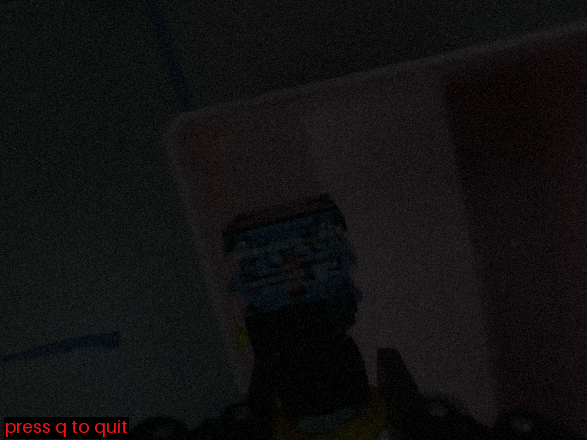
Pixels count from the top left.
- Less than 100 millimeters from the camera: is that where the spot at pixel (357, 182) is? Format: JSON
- {"value": false}
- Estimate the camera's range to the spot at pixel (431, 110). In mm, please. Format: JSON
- {"value_mm": 292}
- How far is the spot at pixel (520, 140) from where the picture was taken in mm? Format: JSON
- {"value_mm": 296}
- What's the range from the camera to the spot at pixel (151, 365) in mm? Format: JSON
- {"value_mm": 326}
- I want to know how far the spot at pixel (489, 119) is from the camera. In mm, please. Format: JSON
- {"value_mm": 294}
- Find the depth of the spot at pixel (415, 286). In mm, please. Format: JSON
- {"value_mm": 315}
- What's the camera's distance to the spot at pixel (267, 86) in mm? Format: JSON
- {"value_mm": 289}
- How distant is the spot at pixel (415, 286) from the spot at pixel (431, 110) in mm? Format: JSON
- {"value_mm": 126}
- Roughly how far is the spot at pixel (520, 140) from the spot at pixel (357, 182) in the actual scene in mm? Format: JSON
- {"value_mm": 117}
